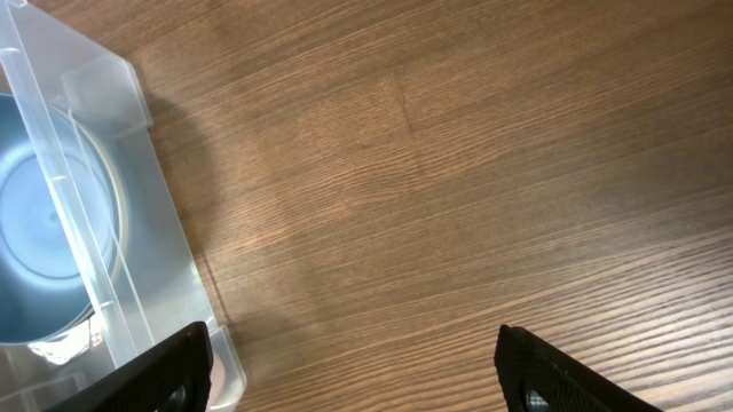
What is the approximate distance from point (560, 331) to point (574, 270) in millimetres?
53

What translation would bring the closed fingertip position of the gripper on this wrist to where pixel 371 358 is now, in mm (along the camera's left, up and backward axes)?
(-8, -105, -242)

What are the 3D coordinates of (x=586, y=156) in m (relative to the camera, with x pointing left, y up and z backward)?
(-0.185, 0.040, -0.305)

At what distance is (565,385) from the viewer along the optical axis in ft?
0.216

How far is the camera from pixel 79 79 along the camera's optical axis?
0.918 feet

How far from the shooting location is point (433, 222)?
32.4 centimetres

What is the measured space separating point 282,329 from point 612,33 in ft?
1.246

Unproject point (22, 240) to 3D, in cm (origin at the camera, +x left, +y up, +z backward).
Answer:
(31.9, -3.4, -34.4)

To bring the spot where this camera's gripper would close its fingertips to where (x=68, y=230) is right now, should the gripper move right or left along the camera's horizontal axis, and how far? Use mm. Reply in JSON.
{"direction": "left", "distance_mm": 177}

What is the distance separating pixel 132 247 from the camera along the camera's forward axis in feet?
0.922

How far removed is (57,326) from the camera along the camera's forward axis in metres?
0.305

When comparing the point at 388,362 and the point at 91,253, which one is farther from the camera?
the point at 388,362

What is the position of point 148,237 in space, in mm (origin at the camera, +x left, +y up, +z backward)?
(179, -27, -308)

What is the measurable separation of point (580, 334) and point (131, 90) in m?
0.456

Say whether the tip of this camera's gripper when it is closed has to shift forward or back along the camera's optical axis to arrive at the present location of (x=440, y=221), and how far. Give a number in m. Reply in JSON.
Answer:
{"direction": "forward", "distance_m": 0.228}

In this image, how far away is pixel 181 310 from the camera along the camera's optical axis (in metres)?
0.315

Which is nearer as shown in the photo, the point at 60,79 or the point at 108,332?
the point at 108,332

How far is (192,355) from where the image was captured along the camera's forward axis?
3.29 inches

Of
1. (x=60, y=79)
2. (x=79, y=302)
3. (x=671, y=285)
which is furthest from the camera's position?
(x=79, y=302)

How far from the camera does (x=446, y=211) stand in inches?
12.66

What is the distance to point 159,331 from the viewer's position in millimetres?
278

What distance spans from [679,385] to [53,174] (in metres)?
0.485

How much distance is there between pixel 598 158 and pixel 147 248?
14.84 inches

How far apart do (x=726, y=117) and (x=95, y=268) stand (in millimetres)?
468

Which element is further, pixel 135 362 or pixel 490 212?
pixel 490 212

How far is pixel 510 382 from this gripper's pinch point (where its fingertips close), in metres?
0.037

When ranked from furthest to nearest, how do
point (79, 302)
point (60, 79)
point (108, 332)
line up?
1. point (79, 302)
2. point (60, 79)
3. point (108, 332)
